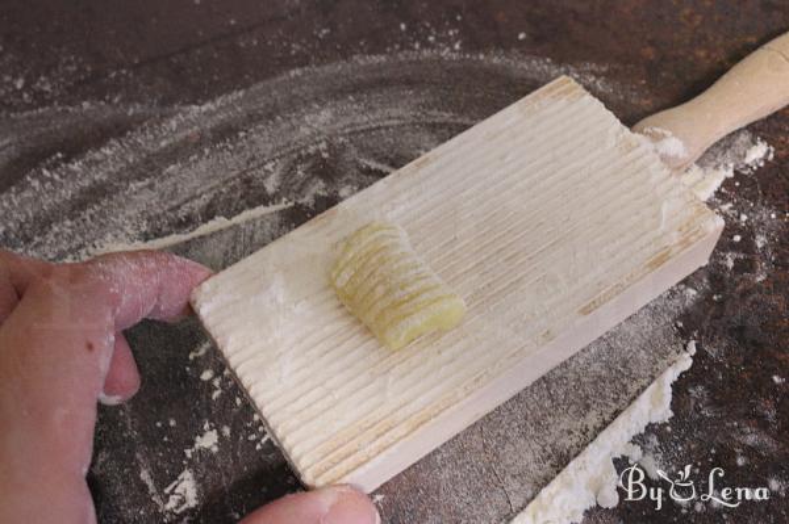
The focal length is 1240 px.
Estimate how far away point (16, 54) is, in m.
0.393
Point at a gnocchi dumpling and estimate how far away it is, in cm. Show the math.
Pixel: (392, 286)
Endpoints: (345, 242), (450, 328)
Apparent size = sqrt((450 - 345)^2 + (328 - 242)^2) = 136 px
Physical size: about 3.2 cm
Distance = focal length * physical size / apparent size = 1240 * 3.2 / 136 = 29.2 cm
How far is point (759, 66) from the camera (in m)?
0.350
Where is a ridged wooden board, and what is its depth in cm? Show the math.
Pixel: (496, 247)
Endpoints: (255, 401), (666, 168)
Apparent size = sqrt((666 - 255)^2 + (401 - 168)^2) = 472 px
Physical size: about 11.5 cm
Distance = focal length * physical size / apparent size = 1240 * 11.5 / 472 = 30.2 cm
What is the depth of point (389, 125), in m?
0.370
